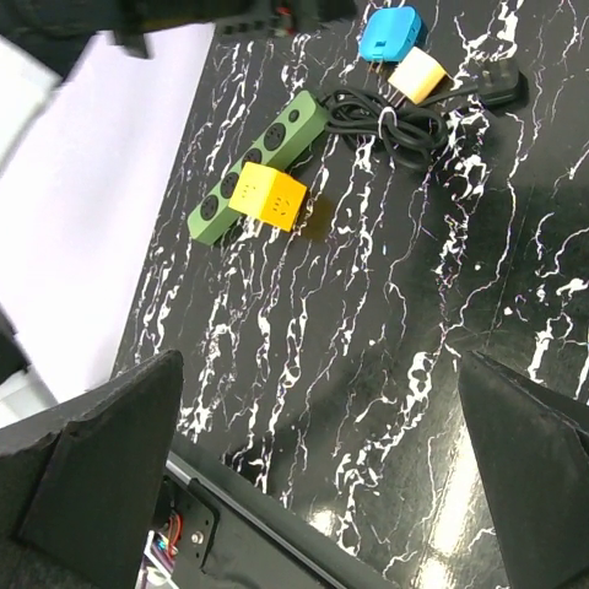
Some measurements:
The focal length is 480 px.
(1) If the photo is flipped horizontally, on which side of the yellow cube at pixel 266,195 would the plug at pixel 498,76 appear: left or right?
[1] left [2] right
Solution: 1
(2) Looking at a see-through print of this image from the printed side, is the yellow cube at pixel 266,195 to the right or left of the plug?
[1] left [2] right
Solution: 1
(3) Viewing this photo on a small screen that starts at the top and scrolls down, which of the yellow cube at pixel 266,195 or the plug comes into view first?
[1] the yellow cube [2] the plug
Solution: 2
